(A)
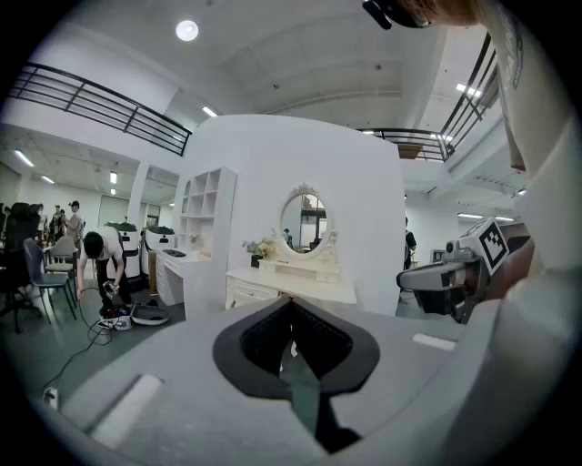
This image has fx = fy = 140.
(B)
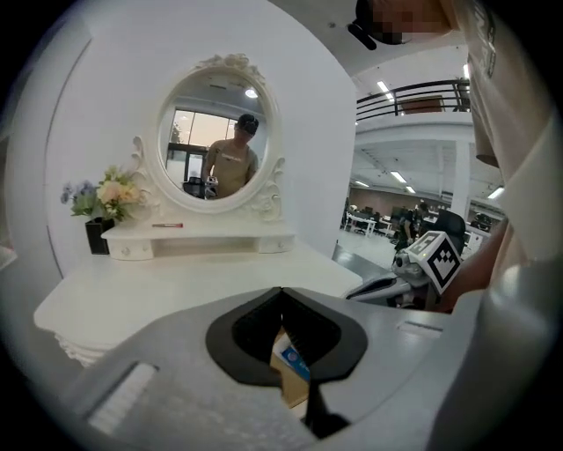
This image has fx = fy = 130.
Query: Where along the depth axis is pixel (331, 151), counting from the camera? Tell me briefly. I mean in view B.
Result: From where the picture was taken, pixel (331, 151) is about 76.1 cm away.
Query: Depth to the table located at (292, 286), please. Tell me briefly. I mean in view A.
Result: The range from the camera to the table located at (292, 286) is 95.1 cm.
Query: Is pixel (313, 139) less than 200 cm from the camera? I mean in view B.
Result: yep
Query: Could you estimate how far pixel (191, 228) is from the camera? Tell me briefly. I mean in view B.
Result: The range from the camera to pixel (191, 228) is 45.2 cm.
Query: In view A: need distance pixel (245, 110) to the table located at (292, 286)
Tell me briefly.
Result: The segment joining pixel (245, 110) and the table located at (292, 286) has a length of 590.2 cm.
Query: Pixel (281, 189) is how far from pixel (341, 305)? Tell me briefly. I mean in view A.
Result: A string stretched from pixel (341, 305) to pixel (281, 189) would measure 122.6 cm.
